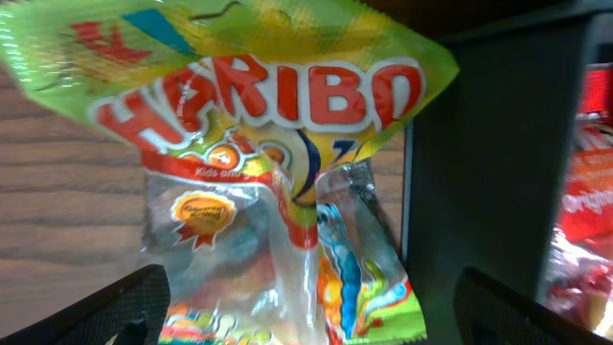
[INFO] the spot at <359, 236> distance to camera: 14.4 cm.
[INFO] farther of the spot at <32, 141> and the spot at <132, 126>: The spot at <32, 141>.
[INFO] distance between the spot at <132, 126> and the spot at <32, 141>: 6.8 cm.
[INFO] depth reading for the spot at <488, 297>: 7.5 cm.
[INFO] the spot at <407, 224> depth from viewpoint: 16.4 cm.
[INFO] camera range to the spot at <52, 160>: 13.0 cm.
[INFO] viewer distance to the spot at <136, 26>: 8.7 cm.
